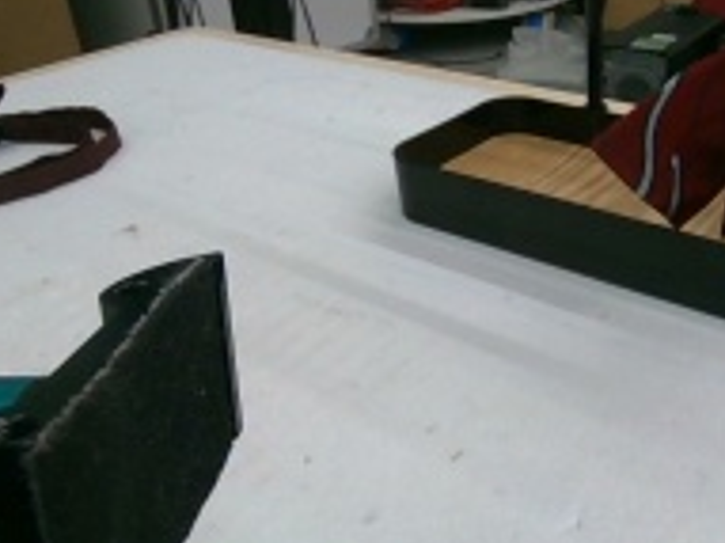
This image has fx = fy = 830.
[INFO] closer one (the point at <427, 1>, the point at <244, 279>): the point at <244, 279>
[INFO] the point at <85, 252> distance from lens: 0.390 meters
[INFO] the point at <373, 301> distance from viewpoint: 0.322 meters
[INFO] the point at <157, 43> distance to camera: 0.717 meters
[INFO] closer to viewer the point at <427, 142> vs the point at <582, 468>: the point at <582, 468>
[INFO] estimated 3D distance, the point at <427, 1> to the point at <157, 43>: 2.252 meters
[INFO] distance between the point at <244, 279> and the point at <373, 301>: 0.060 meters
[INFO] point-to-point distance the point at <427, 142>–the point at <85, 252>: 0.162 meters
